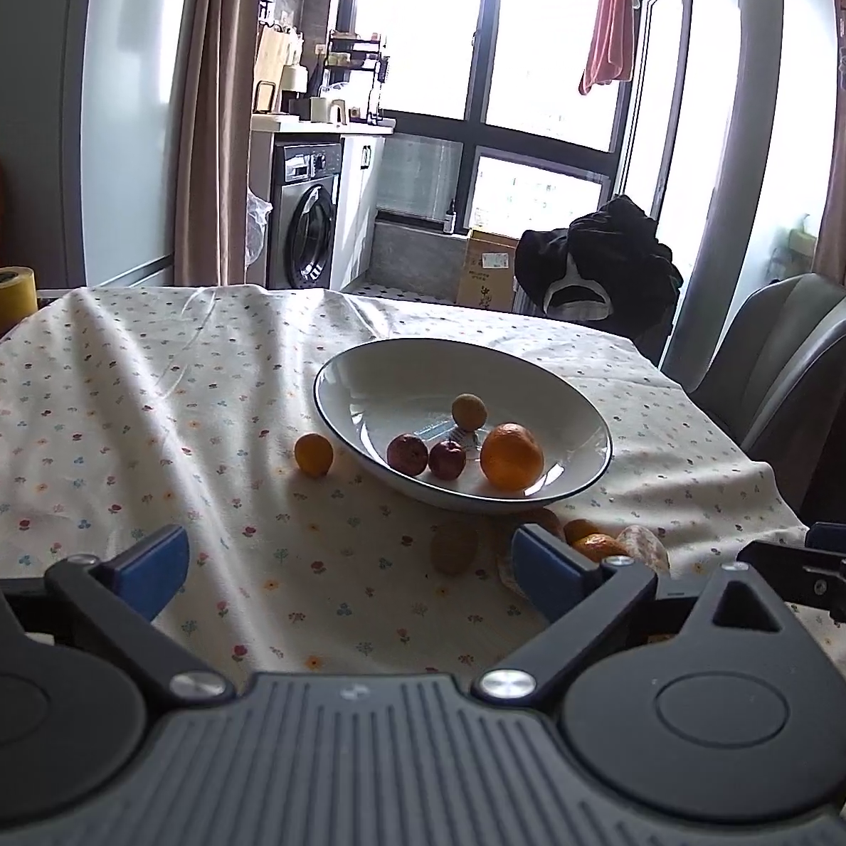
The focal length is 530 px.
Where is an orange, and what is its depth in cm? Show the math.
Pixel: (510, 451)
Edges: (492, 430), (528, 486)
Span in pixels = √((528 - 492)² + (486 - 430)²) = 67 px
True span ≈ 4.2 cm
Depth = focal length · true span / span in pixels = 530 · 4.2 / 67 = 33.2 cm
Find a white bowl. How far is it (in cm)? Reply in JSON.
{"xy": [380, 390], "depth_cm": 40.4}
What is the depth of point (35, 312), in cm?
49.0
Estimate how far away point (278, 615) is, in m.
0.240
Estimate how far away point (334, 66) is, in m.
2.507
